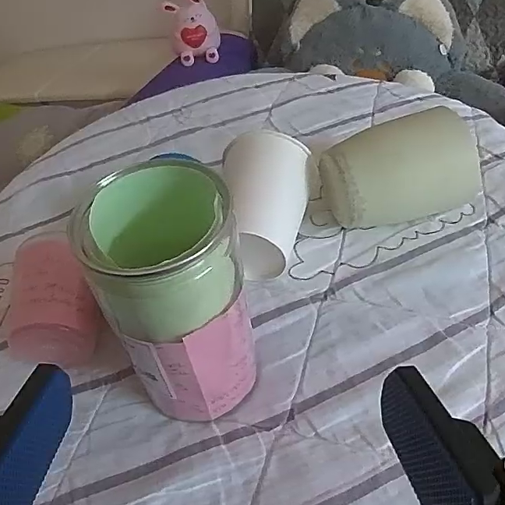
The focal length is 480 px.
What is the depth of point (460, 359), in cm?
25.0
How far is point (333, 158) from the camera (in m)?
0.322
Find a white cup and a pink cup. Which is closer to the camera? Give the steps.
White cup: at (265, 165), depth ≈ 32.5 cm
Pink cup: at (53, 323), depth ≈ 26.4 cm
Depths: 26.4 < 32.5
Closer: pink cup
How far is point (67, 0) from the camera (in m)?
1.527
